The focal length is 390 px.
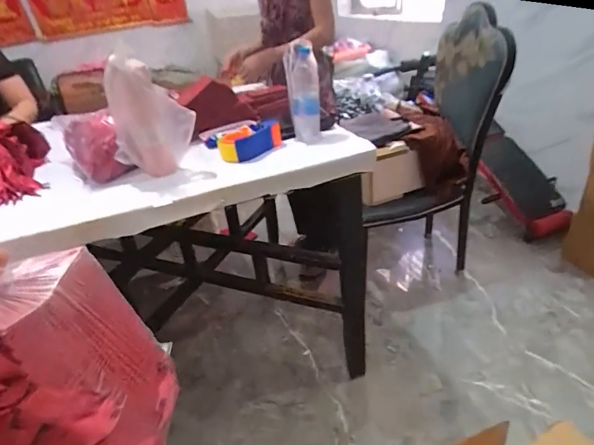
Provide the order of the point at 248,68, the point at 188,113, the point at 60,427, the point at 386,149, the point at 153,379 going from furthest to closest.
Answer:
1. the point at 248,68
2. the point at 386,149
3. the point at 188,113
4. the point at 153,379
5. the point at 60,427

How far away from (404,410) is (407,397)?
5.1 cm

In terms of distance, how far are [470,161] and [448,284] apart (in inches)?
23.48

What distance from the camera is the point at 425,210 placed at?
1.596 m

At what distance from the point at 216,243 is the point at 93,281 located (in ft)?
3.289

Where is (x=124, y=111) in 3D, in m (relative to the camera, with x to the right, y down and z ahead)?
(-0.376, -0.242, 0.855)

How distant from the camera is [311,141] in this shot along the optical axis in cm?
107.1

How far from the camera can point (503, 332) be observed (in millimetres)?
1562

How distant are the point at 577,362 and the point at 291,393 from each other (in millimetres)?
1044

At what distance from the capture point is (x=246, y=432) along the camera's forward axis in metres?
1.287

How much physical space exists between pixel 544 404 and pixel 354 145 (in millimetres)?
1109

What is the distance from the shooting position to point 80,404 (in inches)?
13.52

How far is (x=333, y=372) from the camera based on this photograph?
1.489 m

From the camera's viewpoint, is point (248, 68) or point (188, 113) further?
point (248, 68)

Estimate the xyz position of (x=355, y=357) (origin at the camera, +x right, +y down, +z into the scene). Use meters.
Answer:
(0.212, 0.490, 1.421)

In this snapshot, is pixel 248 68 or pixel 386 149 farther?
pixel 248 68

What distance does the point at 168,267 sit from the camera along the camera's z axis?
1.586 metres

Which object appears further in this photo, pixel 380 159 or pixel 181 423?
pixel 380 159

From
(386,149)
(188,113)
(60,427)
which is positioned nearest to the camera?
(60,427)

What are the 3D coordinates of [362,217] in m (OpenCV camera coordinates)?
(0.279, -0.023, 1.669)

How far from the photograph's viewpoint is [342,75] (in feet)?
9.129

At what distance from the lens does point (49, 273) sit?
0.387m

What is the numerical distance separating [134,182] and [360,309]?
2.662 ft
